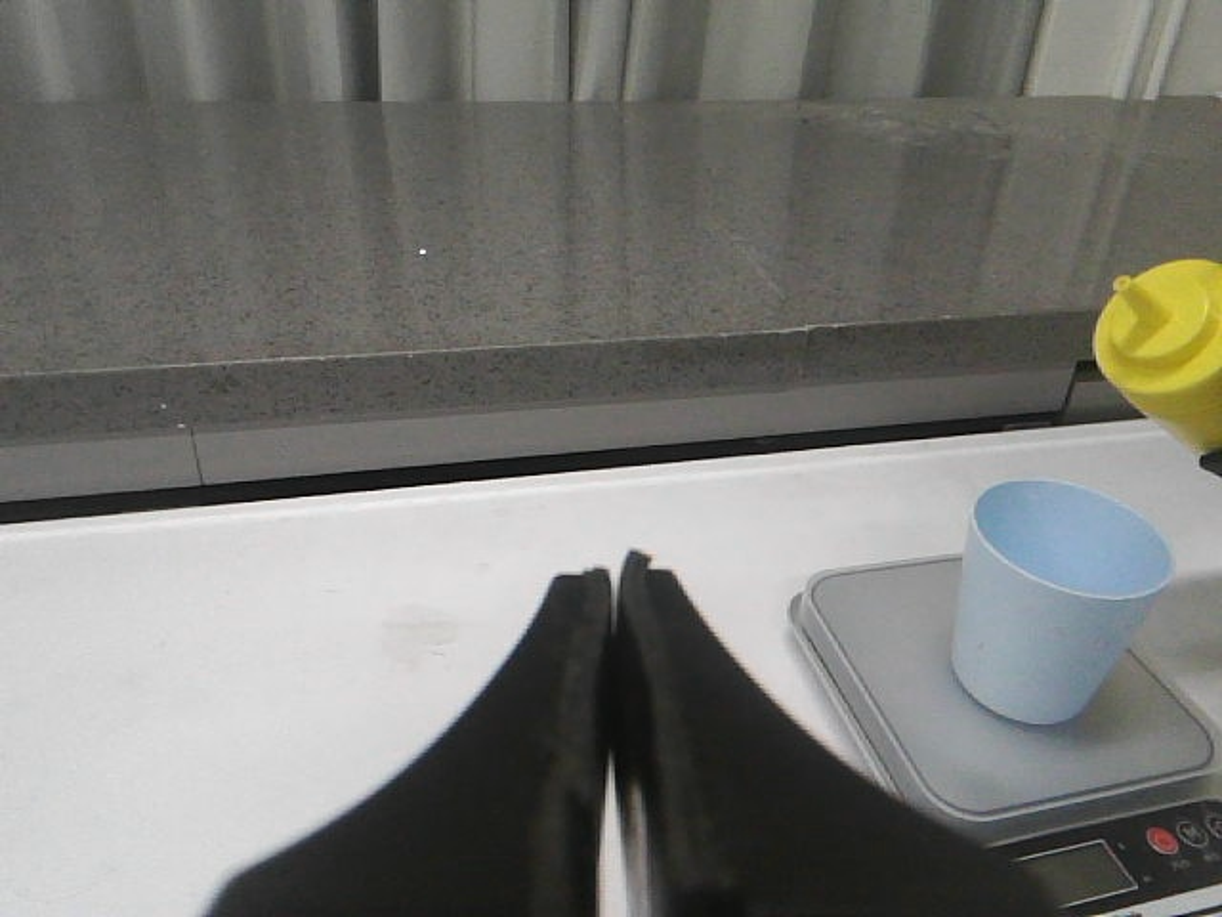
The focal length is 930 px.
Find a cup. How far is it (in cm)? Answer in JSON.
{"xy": [1054, 621], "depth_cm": 35.6}
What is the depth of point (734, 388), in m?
0.60
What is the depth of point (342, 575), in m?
0.52
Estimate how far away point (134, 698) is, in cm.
43.7
